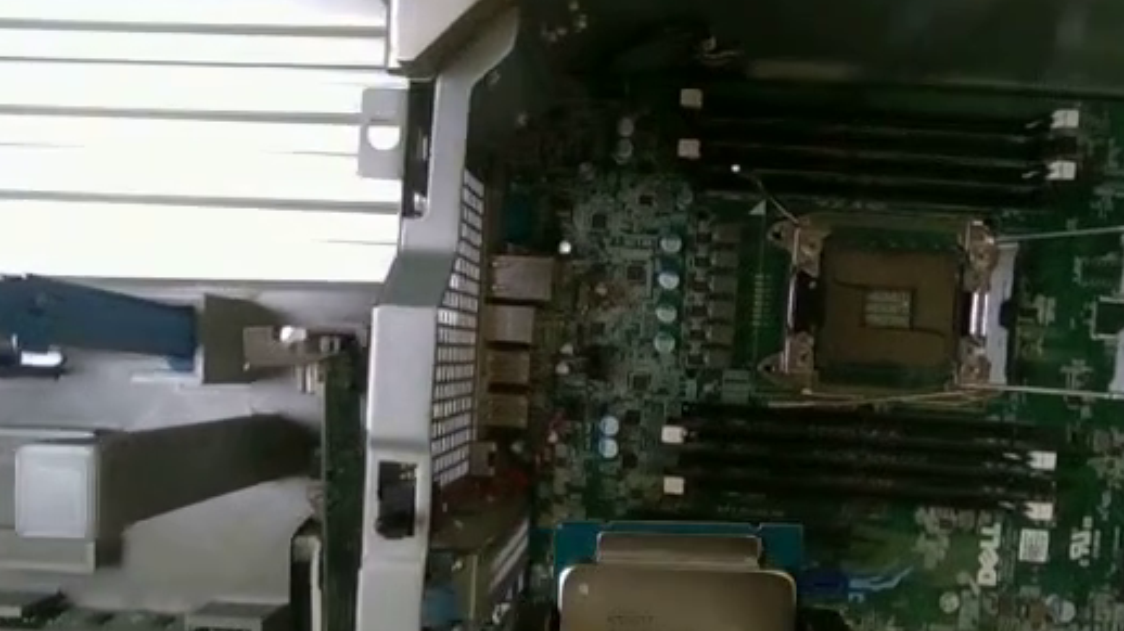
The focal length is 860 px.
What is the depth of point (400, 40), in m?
0.219
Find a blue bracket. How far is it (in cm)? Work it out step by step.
Pixel: (37, 315)
Edges: (56, 348), (62, 284)
Size in the image = sqrt((62 - 56)^2 + (348 - 284)^2) = 64 px
Real size: about 2.1 cm
Distance from the camera = focal length * real size / size in the image = 860 * 2.1 / 64 = 28.2 cm
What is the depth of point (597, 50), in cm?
33.6
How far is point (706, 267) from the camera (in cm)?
35.9
